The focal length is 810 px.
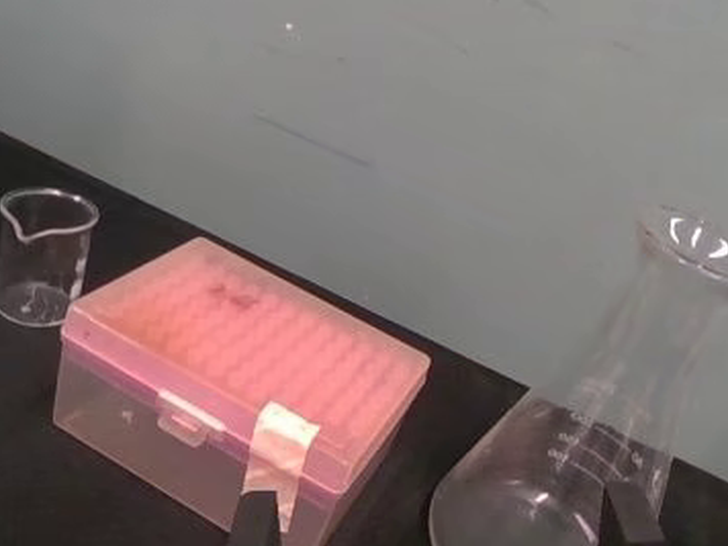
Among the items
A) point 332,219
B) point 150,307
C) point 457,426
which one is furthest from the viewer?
point 332,219

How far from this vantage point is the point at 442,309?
2.399ft

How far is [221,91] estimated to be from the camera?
0.729 meters

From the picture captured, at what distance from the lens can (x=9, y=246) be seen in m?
0.334

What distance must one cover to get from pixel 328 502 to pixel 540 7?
0.459 m

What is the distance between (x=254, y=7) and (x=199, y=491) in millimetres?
502

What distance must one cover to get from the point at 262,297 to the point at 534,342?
426mm

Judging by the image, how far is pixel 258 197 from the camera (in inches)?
29.85

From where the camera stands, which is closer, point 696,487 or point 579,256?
point 696,487

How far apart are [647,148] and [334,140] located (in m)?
0.263

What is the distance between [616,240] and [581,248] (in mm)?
29

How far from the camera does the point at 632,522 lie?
0.164 meters

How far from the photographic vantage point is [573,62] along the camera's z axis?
60.9 centimetres

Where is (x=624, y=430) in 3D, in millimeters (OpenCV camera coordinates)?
(87, 52, 267)

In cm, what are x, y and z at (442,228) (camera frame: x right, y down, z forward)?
(6.9, -4.0, 70.1)

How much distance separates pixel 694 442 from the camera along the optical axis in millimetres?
690

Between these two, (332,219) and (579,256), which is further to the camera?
(332,219)

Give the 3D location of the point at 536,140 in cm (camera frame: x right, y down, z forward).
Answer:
(14.0, -10.8, 64.1)

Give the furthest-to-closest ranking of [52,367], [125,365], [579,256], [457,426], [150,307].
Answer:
[579,256] > [457,426] > [52,367] > [150,307] > [125,365]

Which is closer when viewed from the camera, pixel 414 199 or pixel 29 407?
pixel 29 407

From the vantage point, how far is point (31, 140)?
2.726ft

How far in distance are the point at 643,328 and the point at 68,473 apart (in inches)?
8.08

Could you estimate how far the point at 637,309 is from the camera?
258 mm
